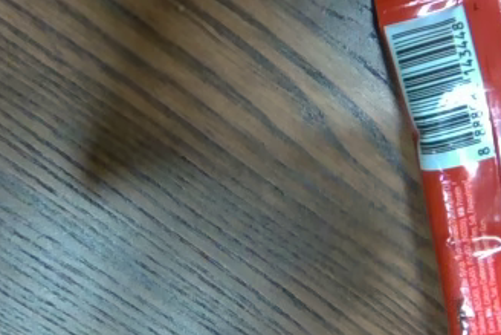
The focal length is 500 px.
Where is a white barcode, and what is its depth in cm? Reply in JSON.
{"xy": [433, 48], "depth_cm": 10.3}
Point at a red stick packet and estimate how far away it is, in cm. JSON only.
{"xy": [466, 5], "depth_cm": 10.0}
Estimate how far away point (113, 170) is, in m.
0.125
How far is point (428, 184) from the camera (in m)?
0.113
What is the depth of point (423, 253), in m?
0.126
